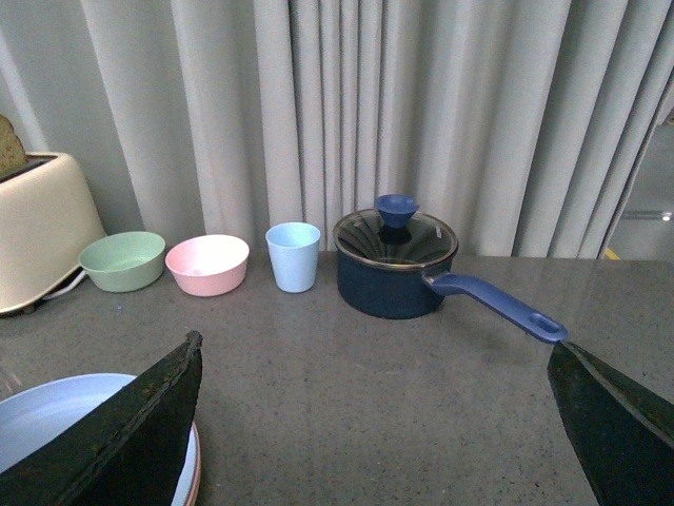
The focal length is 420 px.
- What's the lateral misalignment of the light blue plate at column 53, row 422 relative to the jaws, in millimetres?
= left by 271
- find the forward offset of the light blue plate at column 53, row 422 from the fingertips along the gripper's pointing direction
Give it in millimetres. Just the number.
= 179
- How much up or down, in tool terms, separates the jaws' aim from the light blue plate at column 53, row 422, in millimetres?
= down by 254
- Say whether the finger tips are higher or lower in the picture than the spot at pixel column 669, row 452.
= higher
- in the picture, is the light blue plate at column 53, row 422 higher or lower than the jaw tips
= lower
